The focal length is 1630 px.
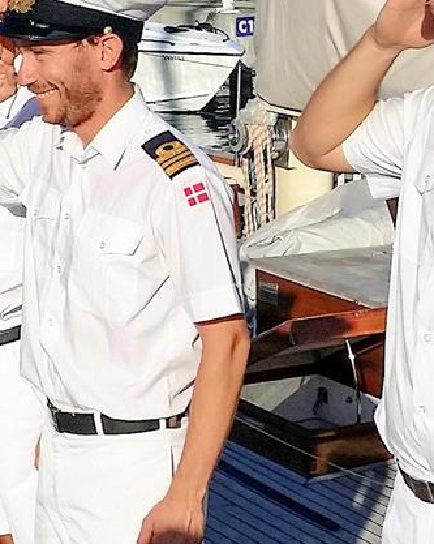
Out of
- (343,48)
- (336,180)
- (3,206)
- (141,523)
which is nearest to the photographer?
(141,523)

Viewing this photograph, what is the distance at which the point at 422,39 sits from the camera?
2911 millimetres

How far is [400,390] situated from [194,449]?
588 millimetres

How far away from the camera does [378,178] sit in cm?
321

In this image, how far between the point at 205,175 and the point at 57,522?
0.80 meters

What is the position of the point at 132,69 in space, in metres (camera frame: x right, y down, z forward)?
(-0.18, -0.43, 3.44)

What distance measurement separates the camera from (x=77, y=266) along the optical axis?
335cm

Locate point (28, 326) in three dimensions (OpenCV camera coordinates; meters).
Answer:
(-0.41, 0.12, 3.57)

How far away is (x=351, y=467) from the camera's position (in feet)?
22.4

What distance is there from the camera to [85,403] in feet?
11.0

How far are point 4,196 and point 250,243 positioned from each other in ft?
14.0

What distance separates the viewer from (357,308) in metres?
7.15

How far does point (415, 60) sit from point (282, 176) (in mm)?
5154

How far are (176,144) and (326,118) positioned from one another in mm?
375

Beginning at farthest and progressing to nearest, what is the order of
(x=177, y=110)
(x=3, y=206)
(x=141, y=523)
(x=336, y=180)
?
(x=177, y=110), (x=336, y=180), (x=3, y=206), (x=141, y=523)

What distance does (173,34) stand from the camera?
3394cm

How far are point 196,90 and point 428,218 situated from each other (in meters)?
30.8

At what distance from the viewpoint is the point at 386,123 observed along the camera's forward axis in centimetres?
306

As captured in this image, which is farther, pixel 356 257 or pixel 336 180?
pixel 336 180

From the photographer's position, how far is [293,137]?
3.20 m

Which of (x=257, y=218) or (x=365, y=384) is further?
(x=257, y=218)

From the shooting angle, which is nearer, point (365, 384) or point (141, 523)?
point (141, 523)

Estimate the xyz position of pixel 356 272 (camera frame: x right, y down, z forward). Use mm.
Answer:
(639, 0, 7507)
